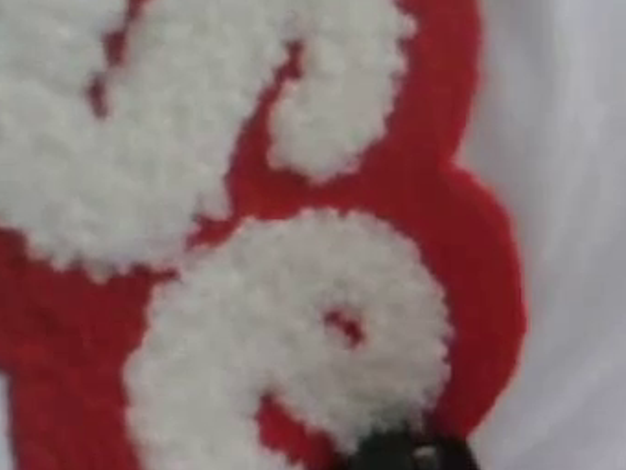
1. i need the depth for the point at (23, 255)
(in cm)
Around 8.4 centimeters.
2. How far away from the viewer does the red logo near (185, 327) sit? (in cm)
Close to 9.4 centimeters.
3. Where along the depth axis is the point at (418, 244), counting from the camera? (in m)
About 0.103 meters from the camera.
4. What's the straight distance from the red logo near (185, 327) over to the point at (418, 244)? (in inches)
~1.1 inches
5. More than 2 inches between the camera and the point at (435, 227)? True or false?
True.
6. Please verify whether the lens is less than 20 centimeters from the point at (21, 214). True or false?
True.
